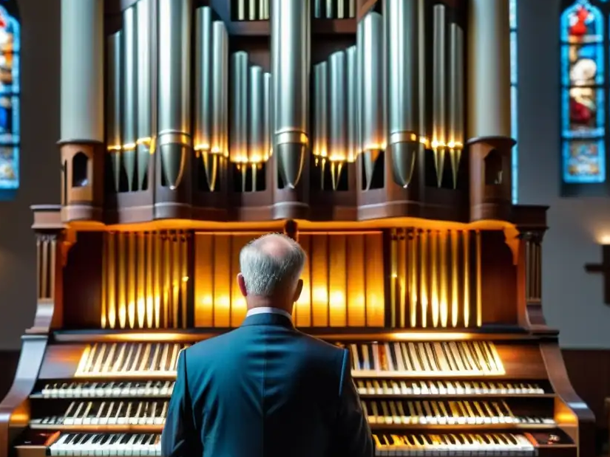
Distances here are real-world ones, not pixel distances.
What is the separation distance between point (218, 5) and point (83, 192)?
156 cm

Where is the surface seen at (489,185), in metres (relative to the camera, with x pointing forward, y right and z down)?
(4.55, 1.19, -0.28)

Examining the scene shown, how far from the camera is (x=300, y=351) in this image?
228cm

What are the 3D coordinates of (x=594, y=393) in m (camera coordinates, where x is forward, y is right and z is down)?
(8.55, 3.47, 1.98)

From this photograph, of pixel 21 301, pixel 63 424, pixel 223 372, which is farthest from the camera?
pixel 21 301

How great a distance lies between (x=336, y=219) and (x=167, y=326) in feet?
4.78

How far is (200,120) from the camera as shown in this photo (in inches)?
180

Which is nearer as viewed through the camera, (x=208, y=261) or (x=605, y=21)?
(x=208, y=261)

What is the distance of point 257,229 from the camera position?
5.02 meters

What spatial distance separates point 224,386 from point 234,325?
9.05 ft

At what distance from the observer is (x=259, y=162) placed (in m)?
4.67

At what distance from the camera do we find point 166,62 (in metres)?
4.54

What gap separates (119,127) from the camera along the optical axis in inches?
184

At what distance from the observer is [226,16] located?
15.7ft

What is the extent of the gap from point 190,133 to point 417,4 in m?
1.69

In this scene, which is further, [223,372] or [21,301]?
[21,301]

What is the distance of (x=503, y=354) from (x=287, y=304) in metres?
2.79

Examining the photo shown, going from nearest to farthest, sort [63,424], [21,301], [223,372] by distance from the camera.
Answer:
[223,372]
[63,424]
[21,301]

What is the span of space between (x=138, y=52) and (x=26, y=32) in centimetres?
486

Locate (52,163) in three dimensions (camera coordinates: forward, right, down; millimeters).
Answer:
(8643, -3114, -804)

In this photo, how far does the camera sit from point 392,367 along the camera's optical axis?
459cm

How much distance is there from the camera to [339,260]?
5.02 metres

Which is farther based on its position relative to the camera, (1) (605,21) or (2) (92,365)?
(1) (605,21)
